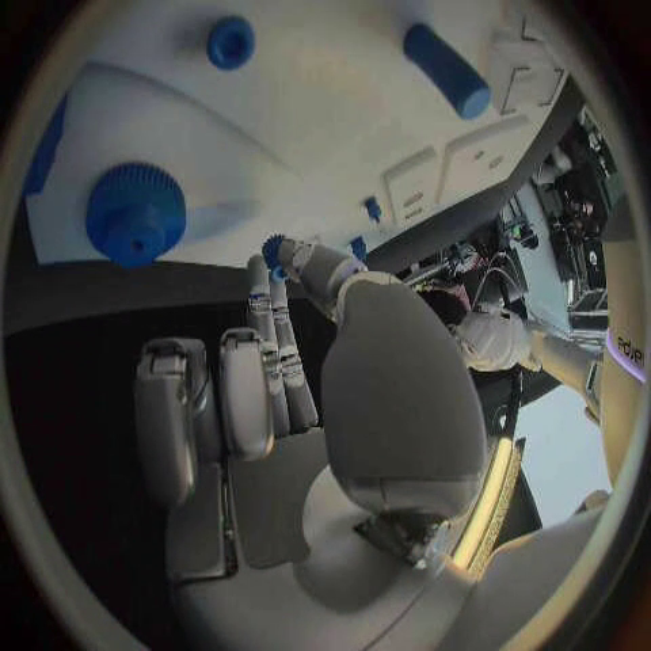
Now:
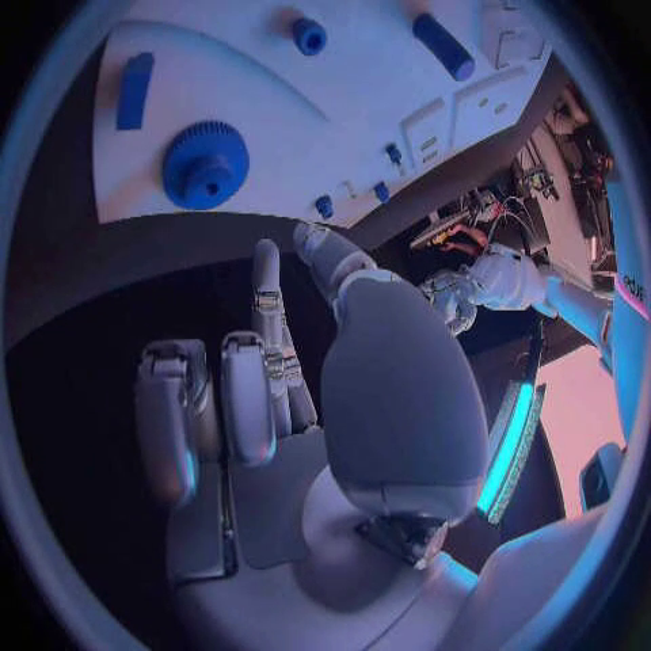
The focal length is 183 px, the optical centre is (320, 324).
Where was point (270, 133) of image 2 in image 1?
[215, 178]
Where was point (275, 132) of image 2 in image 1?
[222, 176]
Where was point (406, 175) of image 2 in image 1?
[385, 231]
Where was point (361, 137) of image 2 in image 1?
[333, 188]
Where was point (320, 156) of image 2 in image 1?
[283, 207]
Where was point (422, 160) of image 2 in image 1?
[405, 217]
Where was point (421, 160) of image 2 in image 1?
[403, 217]
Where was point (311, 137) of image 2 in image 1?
[268, 184]
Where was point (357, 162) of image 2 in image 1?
[329, 215]
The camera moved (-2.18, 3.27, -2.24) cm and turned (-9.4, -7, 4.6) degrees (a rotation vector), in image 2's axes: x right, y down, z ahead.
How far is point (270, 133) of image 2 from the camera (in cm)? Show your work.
Same point in image 1: (215, 178)
Lens distortion: too large to triangulate
Depth ~ 10.2 cm
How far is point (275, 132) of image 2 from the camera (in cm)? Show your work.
Same point in image 1: (222, 176)
Lens distortion: too large to triangulate
Depth ~ 10.3 cm
